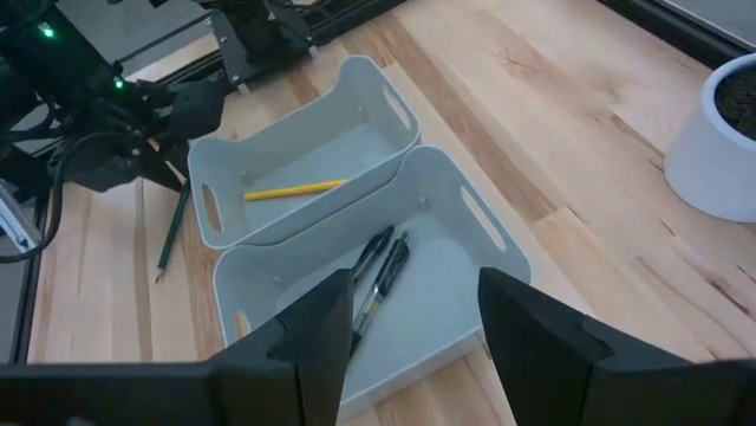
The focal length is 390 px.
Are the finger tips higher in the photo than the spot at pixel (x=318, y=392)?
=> yes
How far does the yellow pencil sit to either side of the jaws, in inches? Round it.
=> left: 4 inches
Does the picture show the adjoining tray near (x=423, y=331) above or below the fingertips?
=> below
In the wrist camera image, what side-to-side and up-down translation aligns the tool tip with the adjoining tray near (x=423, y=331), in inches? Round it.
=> right: 1 inch / down: 5 inches
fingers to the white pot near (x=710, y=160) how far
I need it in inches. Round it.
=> 11 inches
